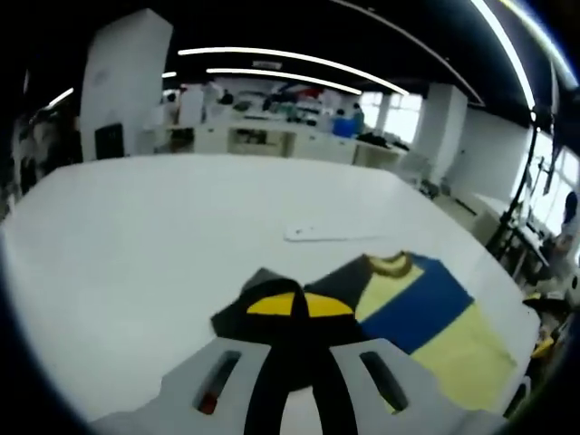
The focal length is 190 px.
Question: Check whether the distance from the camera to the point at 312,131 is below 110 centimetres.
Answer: no

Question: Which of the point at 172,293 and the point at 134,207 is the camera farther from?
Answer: the point at 134,207

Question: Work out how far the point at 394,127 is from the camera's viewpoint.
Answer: 463.7 centimetres

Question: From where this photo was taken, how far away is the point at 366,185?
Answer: 75.8 centimetres

